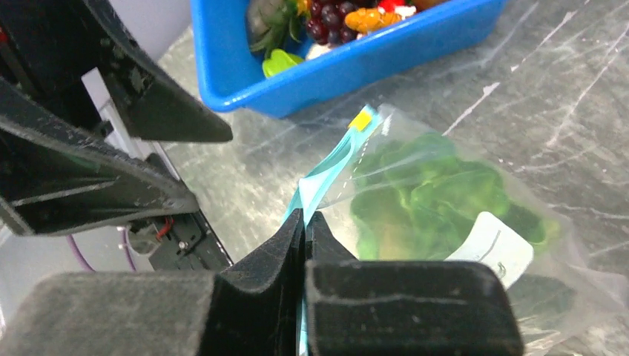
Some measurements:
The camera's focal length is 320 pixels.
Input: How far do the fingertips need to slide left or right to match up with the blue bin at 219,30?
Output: left 13.8 cm
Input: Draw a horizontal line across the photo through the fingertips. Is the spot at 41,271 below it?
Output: yes
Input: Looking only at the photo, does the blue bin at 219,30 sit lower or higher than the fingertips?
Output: higher
